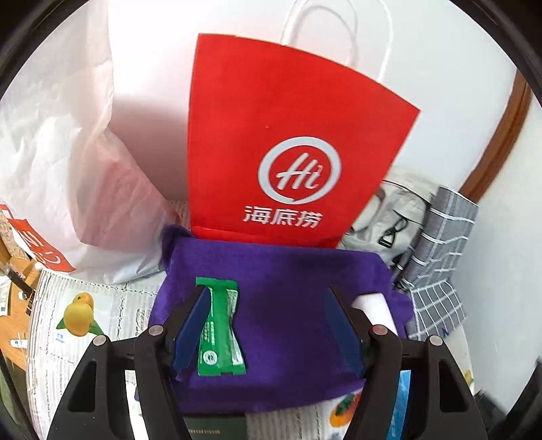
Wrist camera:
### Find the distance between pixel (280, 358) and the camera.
22.1 cm.

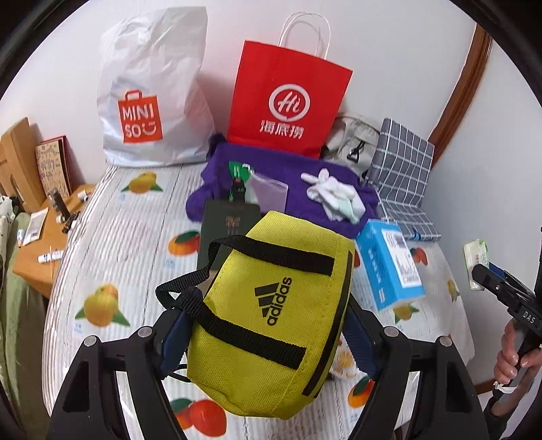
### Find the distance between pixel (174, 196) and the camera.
34.1 cm.

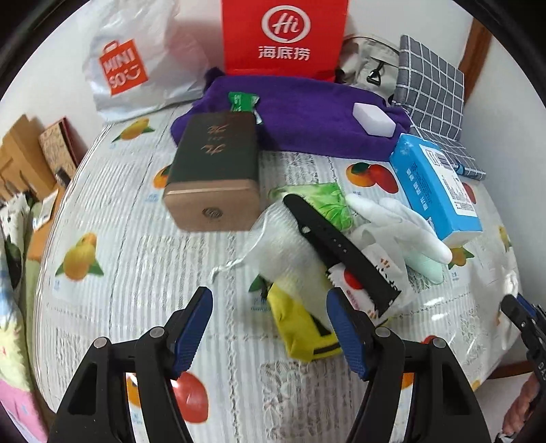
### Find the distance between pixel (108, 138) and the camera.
27.2 cm.

